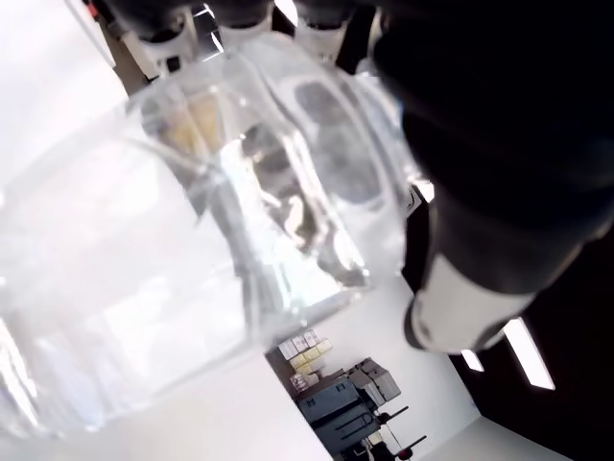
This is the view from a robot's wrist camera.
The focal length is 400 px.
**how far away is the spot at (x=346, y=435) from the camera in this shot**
about 3.97 m

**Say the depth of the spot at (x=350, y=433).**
about 3.98 m

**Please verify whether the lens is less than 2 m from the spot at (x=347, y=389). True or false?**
false

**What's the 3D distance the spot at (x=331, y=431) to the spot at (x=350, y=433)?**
about 0.22 m

